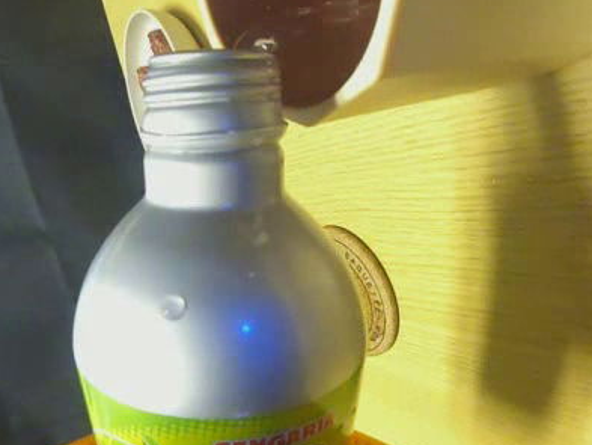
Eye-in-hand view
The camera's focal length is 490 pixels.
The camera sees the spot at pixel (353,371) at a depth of 4 inches.
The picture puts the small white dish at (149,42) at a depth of 17 inches.
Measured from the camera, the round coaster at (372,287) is 13 inches away.
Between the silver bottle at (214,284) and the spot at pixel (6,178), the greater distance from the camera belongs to the spot at pixel (6,178).
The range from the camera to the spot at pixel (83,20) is 26 inches.
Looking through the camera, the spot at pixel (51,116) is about 26 inches away.
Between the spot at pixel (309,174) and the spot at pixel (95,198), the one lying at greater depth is the spot at pixel (95,198).
